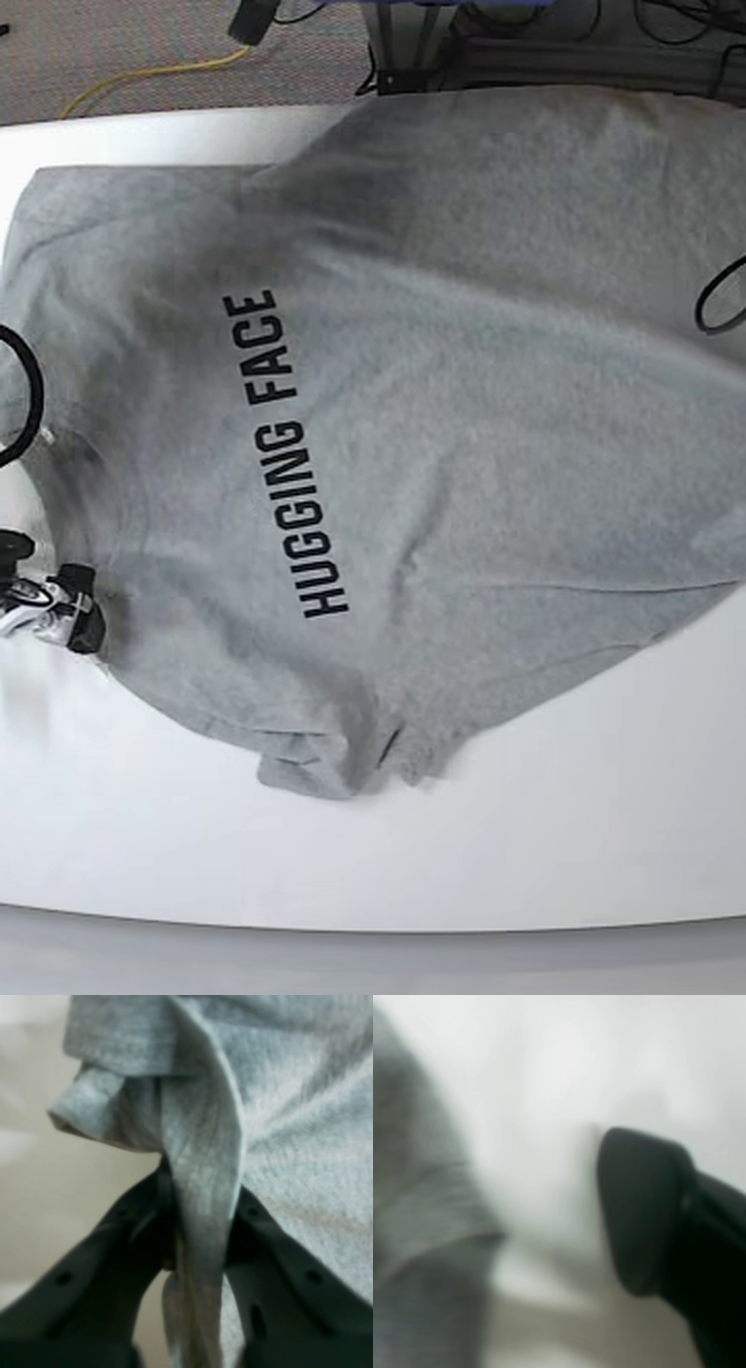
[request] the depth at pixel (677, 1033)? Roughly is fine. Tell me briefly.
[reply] Its depth is about 13cm.
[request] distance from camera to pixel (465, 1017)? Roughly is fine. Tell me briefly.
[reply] The depth is 13cm.
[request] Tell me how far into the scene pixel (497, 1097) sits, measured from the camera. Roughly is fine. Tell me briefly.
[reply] Maybe 13cm.
